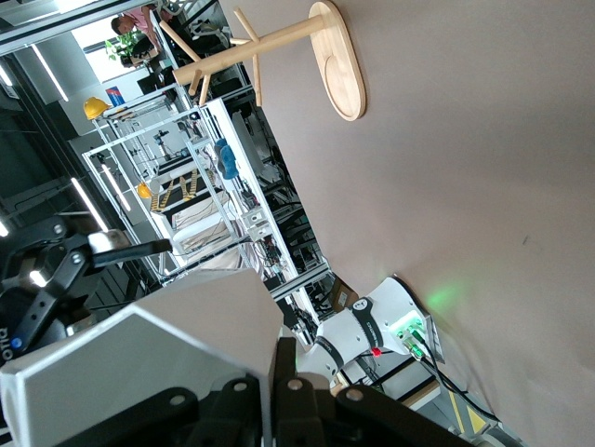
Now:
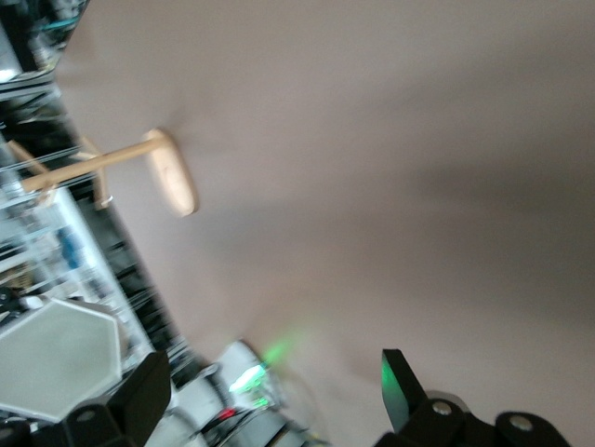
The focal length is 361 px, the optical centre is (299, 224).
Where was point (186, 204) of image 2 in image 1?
[351, 105]
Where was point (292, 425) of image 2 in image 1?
[446, 382]
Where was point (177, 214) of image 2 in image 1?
[337, 119]
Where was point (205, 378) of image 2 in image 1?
[354, 313]
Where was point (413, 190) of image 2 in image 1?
out of view
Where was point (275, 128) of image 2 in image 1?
out of view
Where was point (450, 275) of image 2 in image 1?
out of view
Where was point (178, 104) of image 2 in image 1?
out of view
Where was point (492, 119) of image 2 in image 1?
out of view
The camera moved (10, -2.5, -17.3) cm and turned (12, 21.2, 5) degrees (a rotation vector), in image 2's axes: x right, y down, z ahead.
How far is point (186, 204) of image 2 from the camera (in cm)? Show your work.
Match in image 1: (351, 105)
Lens distortion: small
With the camera's turn undone = (351, 105) rotated by (-12, -21.2, -5) degrees = (209, 186)
Shift in x = 209 − 186 = 23 px
Pixels from centre = 209 − 299 = -90 px
Depth = (focal length × move right − pixels from centre × move ahead) ÷ shift = (361 × 10 − (-90) × (-17.3)) ÷ 23 = (3610 − 1557) ÷ 23 = 2053 ÷ 23 = 89.3 cm
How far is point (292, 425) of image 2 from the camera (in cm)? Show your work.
Match in image 1: (446, 382)
Lens distortion: small
With the camera's turn undone = (446, 382) rotated by (-12, -21.2, -5) degrees = (329, 455)
Shift in x = 329 − 292 = 37 px
Pixels from centre = 329 − 299 = 30 px
Depth = (focal length × move right − pixels from centre × move ahead) ÷ shift = (361 × 10 − 30 × (-17.3)) ÷ 37 = (3610 − (-519)) ÷ 37 = 4129 ÷ 37 = 111.6 cm
